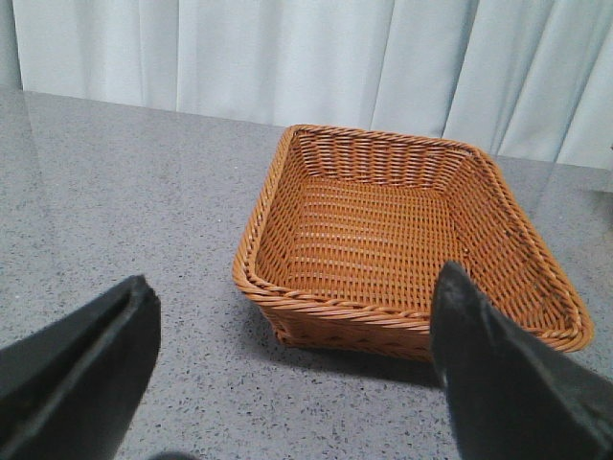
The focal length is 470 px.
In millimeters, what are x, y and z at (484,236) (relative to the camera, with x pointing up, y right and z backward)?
(-27, 171, -456)

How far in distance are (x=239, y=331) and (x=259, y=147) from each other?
0.375 m

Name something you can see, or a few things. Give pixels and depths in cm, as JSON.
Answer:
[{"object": "brown basket", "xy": [402, 241], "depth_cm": 48.1}]

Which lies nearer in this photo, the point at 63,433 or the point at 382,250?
the point at 63,433

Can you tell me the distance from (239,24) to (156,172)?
0.271 m

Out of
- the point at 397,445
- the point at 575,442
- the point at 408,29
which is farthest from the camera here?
the point at 408,29

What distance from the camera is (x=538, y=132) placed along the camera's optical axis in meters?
0.751

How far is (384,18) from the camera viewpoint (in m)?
0.672

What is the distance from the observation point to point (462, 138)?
74.8 cm

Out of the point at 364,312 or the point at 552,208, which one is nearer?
the point at 364,312

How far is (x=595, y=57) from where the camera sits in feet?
2.263

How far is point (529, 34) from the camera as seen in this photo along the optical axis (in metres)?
0.668

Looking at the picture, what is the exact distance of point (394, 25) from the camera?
675mm

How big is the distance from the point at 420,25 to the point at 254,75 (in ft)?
0.842

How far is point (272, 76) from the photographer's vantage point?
73.6 centimetres

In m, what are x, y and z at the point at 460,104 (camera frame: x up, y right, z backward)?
(0.158, 0.233, -0.720)

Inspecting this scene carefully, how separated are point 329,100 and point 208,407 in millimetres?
549

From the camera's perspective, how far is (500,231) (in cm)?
43.9
